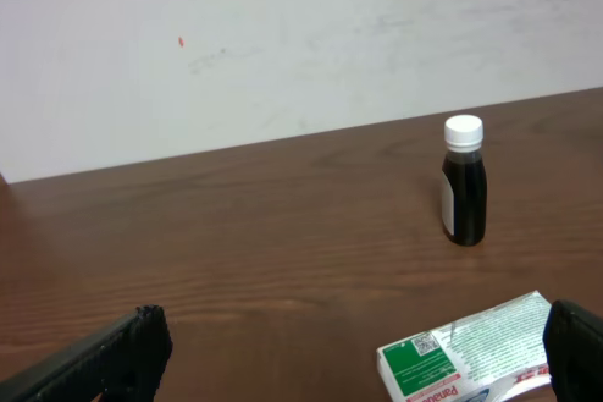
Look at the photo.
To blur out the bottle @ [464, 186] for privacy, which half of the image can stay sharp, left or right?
left
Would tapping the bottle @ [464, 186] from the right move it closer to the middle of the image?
yes
